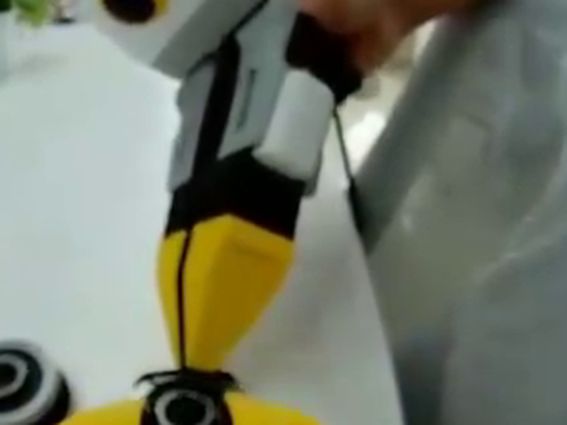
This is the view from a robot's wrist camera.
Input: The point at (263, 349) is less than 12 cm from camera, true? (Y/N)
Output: N
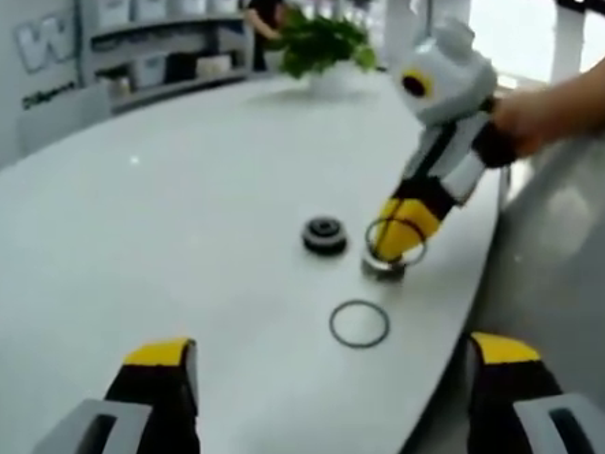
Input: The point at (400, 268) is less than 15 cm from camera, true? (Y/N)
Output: N
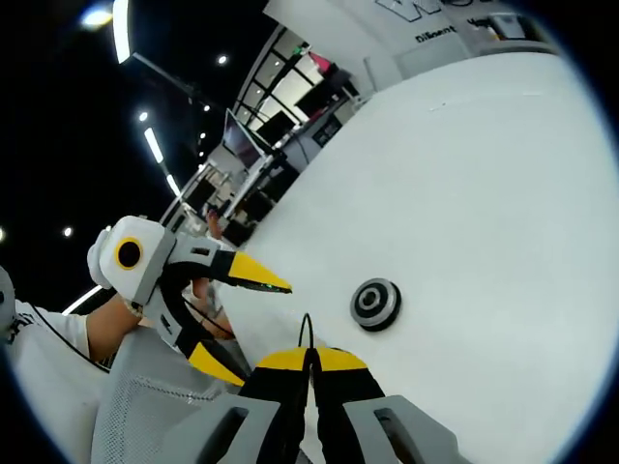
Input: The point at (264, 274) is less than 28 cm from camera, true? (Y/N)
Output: Y
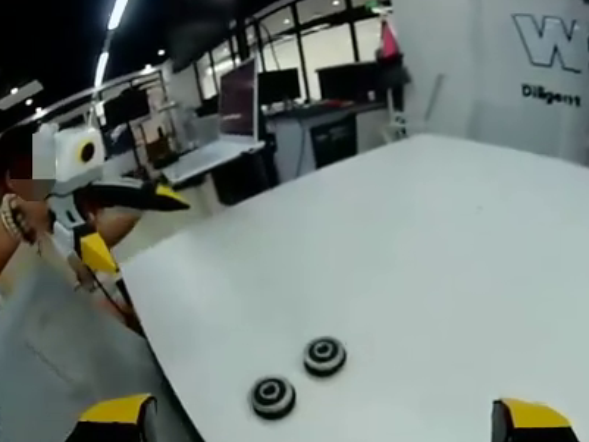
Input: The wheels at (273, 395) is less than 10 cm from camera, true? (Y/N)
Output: N
